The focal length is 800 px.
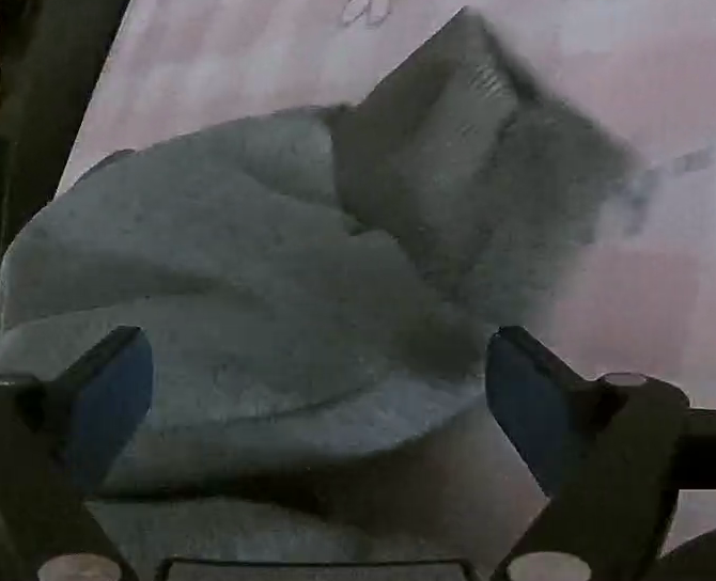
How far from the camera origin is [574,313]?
0.560 feet

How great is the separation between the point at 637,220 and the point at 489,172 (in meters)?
0.04

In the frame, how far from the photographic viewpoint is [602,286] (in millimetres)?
167

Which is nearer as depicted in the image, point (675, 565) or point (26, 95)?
point (675, 565)

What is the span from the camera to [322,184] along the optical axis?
0.19 metres

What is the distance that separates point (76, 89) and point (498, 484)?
1.279 feet

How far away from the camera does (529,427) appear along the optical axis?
0.11 metres

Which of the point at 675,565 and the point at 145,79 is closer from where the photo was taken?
the point at 675,565

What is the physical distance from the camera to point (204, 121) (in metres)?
0.32

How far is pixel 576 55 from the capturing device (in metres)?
0.19

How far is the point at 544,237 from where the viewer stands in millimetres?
174

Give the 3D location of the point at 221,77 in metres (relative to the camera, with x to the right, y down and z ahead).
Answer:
(-0.058, -0.090, 0.326)

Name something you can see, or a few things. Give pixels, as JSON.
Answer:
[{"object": "grey sweatshirt", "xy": [255, 276]}]

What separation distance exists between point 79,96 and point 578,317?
380 millimetres

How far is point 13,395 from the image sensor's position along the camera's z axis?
8.3 cm

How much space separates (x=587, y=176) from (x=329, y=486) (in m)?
0.10

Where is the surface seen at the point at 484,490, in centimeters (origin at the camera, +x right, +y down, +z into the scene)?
(2.7, 4.3, 16.4)
